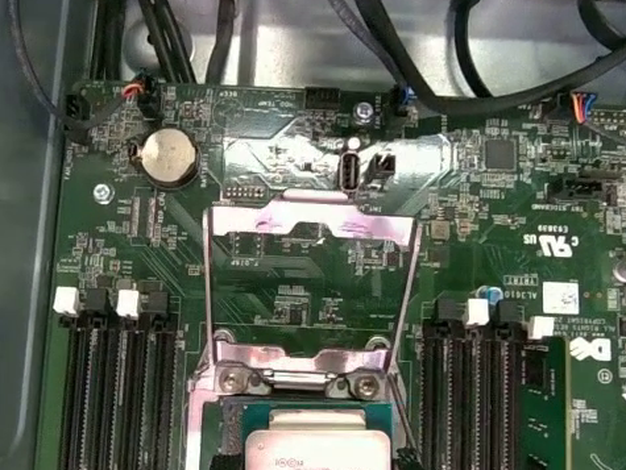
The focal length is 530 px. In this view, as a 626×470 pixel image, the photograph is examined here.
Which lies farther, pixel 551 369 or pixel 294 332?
pixel 294 332

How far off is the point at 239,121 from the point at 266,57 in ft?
0.124

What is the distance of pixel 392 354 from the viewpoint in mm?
181

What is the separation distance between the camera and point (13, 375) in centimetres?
16.3

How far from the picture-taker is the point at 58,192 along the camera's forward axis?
0.189 meters

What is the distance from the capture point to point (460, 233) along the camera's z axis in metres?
0.195

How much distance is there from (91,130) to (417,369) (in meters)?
0.148

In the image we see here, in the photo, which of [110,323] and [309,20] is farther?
[309,20]

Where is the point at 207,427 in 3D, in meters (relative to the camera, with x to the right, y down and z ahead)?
(-0.036, 0.066, 0.176)

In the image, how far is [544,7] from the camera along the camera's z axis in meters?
0.228

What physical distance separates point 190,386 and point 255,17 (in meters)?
0.150

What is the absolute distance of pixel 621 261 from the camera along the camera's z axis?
0.196 m

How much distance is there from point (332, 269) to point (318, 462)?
0.068 metres

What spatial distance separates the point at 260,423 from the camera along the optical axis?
0.494 ft

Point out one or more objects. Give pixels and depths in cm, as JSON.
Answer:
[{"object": "cpu cover", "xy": [311, 216], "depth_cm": 14.5}]

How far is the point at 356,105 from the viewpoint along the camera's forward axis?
200mm

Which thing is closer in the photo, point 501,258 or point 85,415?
point 85,415

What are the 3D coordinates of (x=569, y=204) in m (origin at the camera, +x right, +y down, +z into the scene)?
(0.096, -0.011, 0.199)
